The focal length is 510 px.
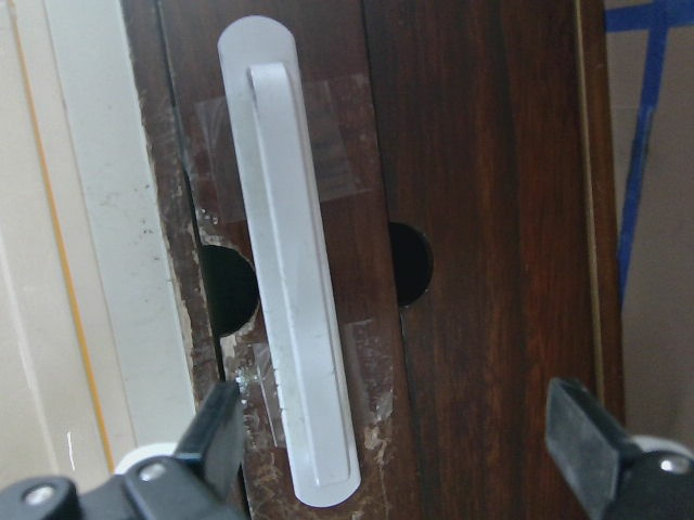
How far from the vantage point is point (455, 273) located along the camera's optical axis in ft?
0.757

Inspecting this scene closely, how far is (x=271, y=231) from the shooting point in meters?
0.194

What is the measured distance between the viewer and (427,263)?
228 mm

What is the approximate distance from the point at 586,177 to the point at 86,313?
228 millimetres

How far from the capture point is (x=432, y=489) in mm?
242

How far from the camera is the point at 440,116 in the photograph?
22.0cm

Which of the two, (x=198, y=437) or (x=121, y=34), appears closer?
(x=198, y=437)

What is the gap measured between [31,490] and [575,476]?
11.7 centimetres

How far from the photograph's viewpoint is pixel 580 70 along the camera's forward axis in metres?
0.230

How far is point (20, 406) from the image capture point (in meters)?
0.207

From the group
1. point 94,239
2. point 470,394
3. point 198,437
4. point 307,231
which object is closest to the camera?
point 198,437

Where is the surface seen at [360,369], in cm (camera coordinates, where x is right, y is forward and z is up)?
(0.2, 22.3, -4.9)

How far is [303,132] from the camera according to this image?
178 mm

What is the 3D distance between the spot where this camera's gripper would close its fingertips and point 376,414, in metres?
0.074

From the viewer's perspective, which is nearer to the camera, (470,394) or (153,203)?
(153,203)

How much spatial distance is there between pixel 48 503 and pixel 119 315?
13.0cm

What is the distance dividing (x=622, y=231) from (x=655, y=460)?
0.167m

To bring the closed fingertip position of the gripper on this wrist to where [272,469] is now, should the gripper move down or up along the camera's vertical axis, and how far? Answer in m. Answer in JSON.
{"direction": "down", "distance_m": 0.053}

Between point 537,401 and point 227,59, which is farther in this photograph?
point 537,401

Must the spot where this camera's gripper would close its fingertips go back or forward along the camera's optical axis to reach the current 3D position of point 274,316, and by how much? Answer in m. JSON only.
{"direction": "forward", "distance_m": 0.045}

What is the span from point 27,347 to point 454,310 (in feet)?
0.593

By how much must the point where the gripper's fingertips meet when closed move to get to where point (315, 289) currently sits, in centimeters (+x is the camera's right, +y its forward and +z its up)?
(-2.6, 2.0, 2.7)

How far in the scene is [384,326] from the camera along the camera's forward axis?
223 millimetres

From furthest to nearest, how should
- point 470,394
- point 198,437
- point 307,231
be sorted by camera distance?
point 470,394 → point 307,231 → point 198,437

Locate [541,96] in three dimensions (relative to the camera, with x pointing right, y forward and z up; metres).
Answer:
(0.084, 0.228, 0.073)

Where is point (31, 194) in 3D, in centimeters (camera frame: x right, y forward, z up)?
(-12.6, 19.7, 2.5)

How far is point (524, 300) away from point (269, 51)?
157 mm
